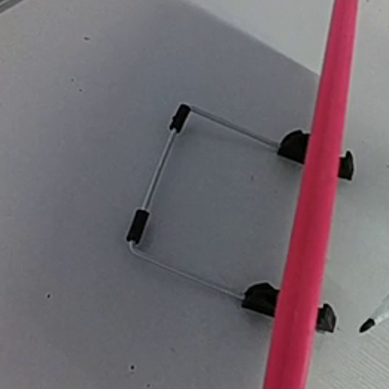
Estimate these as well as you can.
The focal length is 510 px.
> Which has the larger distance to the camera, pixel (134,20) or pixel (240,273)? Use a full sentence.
Comparing pixel (134,20) with pixel (240,273), the object at greater depth is pixel (134,20).
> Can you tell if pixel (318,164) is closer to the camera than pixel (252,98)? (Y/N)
Y
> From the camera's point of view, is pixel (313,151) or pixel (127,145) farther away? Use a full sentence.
Ranking pixel (127,145) and pixel (313,151) by depth, the farther comes out as pixel (127,145).
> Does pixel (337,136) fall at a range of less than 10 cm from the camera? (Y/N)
Y
